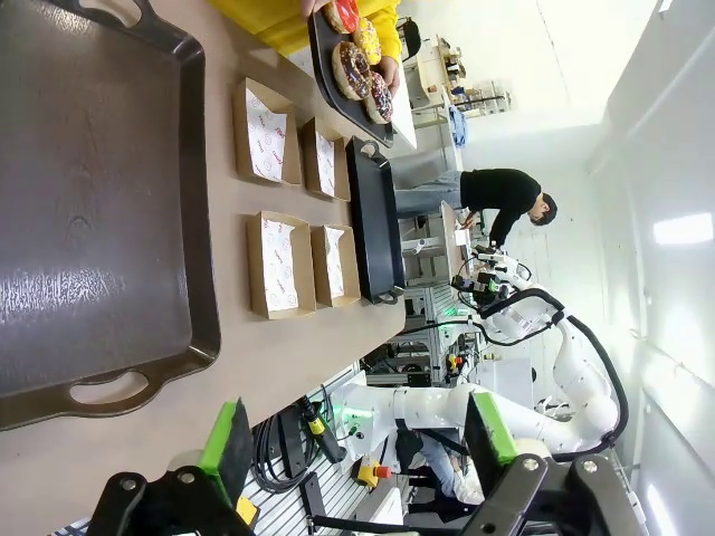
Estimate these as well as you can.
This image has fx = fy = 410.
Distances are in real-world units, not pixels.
The estimated distance from the spot at pixel (306, 367) to the spot at pixel (87, 441) is 15in.
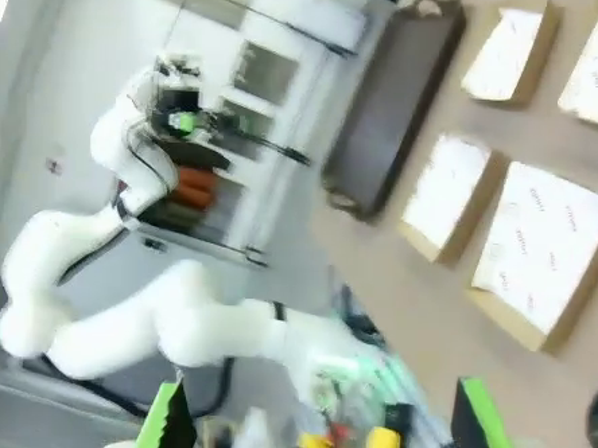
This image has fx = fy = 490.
The estimated distance from the spot at pixel (554, 8) to the spot at pixel (61, 190) is 160in.
